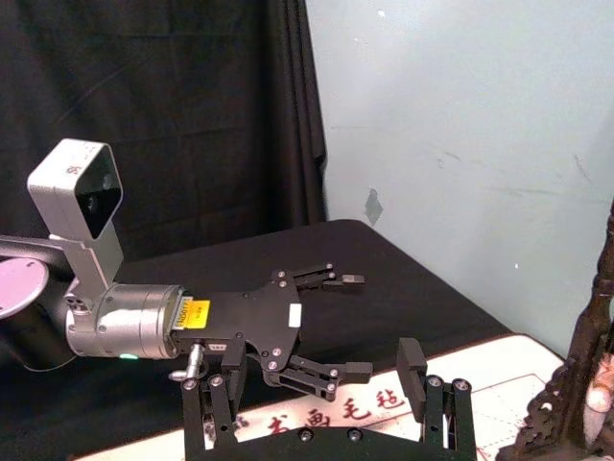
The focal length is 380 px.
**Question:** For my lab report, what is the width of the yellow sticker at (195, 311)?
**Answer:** Approx. 0.8 in.

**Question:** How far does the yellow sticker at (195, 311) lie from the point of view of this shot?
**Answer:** Approx. 11.2 in.

